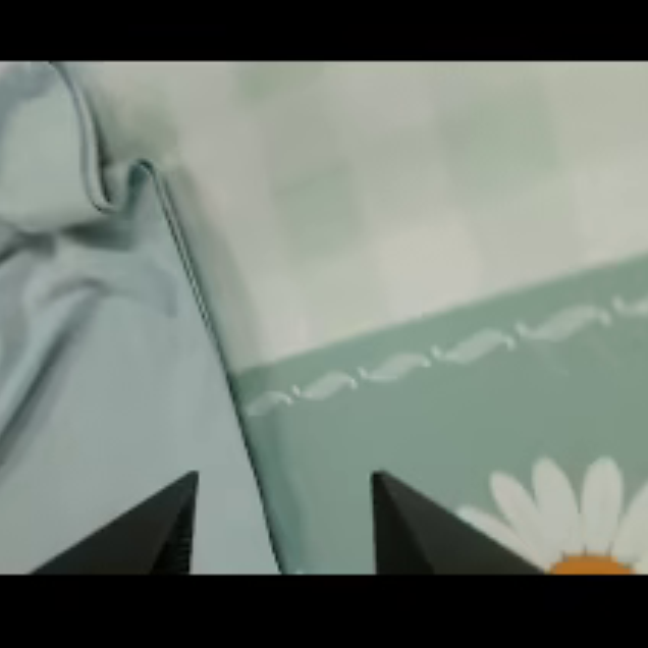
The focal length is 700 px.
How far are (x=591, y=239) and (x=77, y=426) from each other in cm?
29.2

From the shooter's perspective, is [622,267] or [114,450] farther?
[114,450]

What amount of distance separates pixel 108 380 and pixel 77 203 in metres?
0.099

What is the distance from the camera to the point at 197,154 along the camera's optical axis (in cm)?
34.5

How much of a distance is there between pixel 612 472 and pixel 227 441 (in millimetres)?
178

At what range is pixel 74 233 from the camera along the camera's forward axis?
38.2 cm

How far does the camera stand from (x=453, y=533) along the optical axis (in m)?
0.151

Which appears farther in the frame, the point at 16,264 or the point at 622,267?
the point at 16,264

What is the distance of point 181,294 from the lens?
0.358 m

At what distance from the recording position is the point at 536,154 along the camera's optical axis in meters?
0.278

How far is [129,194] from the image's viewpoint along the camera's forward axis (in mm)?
361

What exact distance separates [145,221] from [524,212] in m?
0.189

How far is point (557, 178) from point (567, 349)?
0.066 meters

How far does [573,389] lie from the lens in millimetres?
281

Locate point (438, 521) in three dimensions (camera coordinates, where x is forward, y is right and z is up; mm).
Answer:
(158, 26, -44)

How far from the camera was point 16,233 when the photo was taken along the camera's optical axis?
0.400m

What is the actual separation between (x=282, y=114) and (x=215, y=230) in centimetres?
6.5

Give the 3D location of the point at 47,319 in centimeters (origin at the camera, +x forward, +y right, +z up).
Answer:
(39.5, -15.9, 0.3)

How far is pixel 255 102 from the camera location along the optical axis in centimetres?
32.6

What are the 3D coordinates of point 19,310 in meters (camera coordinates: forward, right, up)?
(0.403, -0.179, 0.008)

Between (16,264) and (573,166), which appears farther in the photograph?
(16,264)
